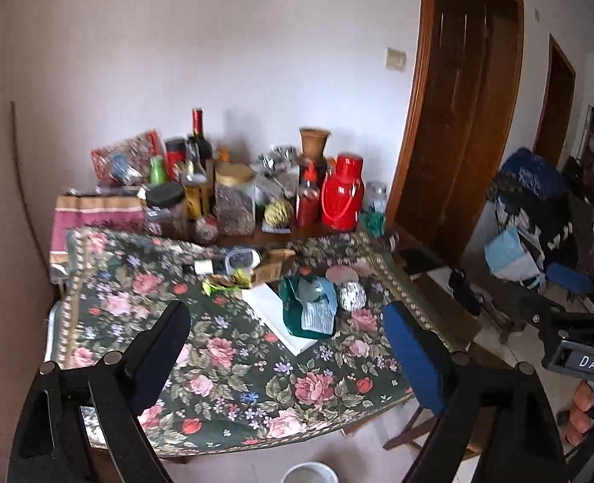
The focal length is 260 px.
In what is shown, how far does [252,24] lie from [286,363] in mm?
873

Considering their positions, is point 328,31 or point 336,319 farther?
point 328,31

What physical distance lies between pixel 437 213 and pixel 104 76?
82.74 inches

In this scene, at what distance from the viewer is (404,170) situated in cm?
105.9

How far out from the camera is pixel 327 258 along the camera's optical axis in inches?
23.46

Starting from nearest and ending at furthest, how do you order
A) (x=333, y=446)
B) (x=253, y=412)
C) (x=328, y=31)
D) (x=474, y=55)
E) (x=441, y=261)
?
(x=253, y=412), (x=328, y=31), (x=333, y=446), (x=474, y=55), (x=441, y=261)

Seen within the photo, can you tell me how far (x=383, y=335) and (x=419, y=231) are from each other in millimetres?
1774

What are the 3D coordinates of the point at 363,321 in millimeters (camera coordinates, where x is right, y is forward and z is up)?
(123, 458, -147)

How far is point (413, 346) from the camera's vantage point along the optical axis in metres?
0.088

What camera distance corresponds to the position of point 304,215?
0.685 m

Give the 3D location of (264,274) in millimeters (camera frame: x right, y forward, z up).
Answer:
(-59, 482, -61)

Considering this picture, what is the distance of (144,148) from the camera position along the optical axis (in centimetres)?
69.3

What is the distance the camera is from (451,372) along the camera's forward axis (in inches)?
2.70

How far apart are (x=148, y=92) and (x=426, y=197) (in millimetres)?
1890

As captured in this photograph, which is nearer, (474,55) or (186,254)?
(186,254)

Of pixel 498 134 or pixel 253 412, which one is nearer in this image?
pixel 253 412

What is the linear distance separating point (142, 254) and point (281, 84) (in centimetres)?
64.8

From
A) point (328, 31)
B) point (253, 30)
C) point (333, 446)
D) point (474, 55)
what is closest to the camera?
point (253, 30)

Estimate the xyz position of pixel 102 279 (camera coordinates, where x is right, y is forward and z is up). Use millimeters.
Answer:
(-385, 415, -79)

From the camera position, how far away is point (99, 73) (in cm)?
50.6

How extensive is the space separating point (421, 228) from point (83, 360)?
85.07 inches

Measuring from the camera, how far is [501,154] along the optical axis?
1.183 metres

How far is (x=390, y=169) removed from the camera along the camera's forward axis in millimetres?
1056
